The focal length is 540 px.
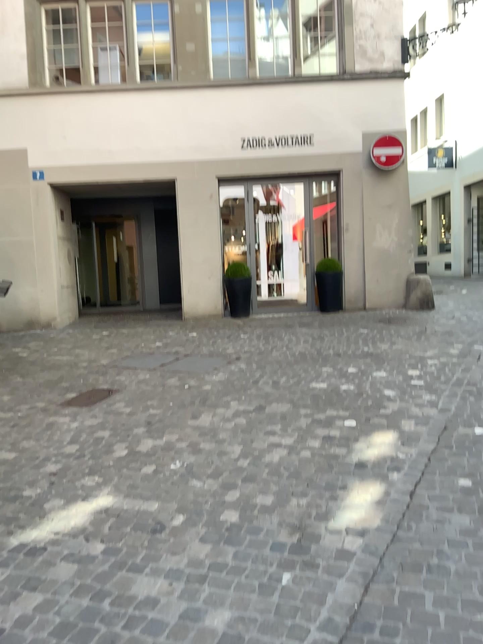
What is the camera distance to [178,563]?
2311mm

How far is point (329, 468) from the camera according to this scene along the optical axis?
10.3 ft

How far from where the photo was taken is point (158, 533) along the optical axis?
2.55 meters

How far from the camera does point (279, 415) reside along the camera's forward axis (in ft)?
13.4

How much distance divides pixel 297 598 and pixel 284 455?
52.0 inches

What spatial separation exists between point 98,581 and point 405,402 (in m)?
2.72

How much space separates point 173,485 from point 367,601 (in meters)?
1.34

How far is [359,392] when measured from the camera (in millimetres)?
4500

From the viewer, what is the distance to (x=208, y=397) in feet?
15.1

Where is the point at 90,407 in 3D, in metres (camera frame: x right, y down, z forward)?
(-1.27, 0.73, 4.51)

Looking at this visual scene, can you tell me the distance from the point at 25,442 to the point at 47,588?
1.80 meters

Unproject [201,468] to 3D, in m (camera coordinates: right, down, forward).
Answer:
(-0.25, 0.89, 3.23)

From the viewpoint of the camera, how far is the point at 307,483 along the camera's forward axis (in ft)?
9.72

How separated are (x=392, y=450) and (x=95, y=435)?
6.76 ft

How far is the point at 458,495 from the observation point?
8.87 feet

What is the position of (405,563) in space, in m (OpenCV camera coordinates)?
(0.67, 1.00, 2.21)

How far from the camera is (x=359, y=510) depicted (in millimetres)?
2639
